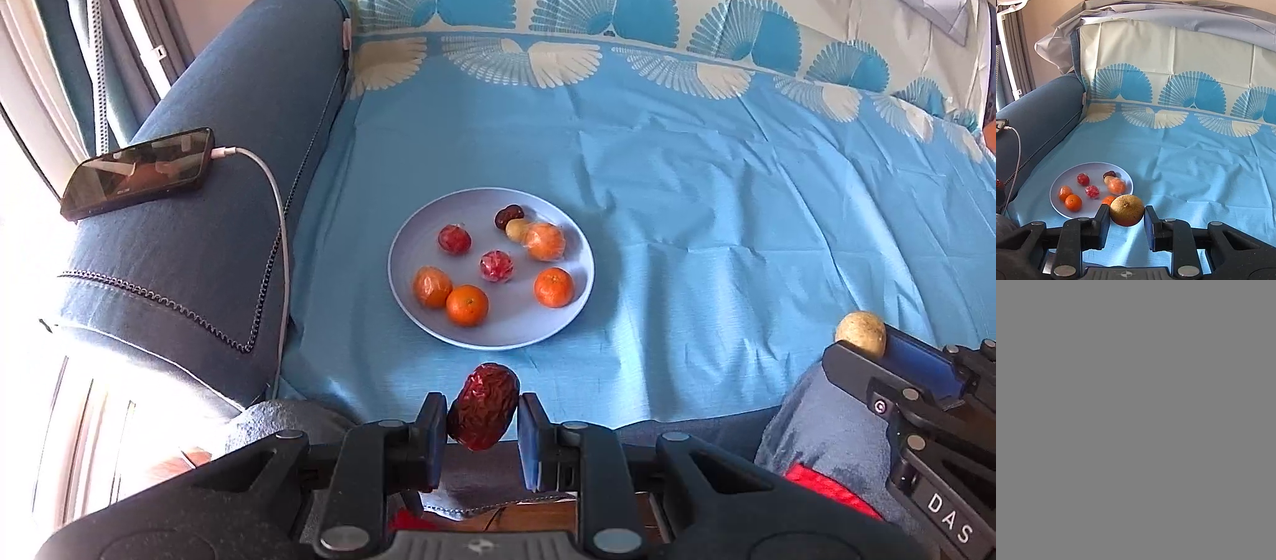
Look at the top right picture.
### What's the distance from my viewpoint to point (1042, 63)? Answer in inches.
43.9 in

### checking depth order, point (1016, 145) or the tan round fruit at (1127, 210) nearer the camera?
the tan round fruit at (1127, 210)

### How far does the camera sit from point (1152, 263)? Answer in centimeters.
32.8 cm

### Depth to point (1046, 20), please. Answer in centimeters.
95.8 cm

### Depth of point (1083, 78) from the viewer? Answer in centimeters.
86.9 cm

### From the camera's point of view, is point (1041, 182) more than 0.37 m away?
yep

